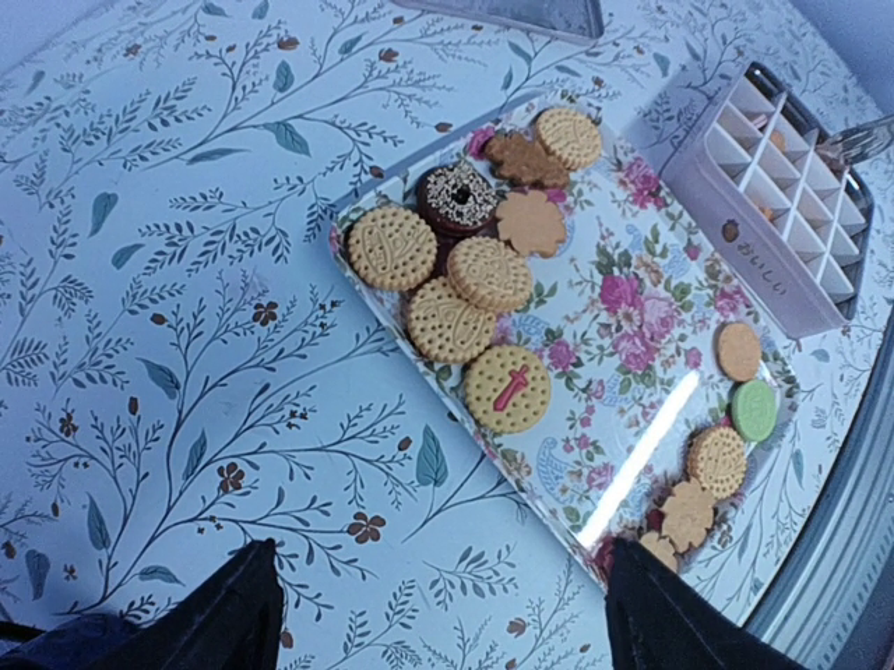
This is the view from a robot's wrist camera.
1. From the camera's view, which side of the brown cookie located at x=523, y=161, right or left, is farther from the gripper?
Right.
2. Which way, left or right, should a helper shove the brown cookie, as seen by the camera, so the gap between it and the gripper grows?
Right.
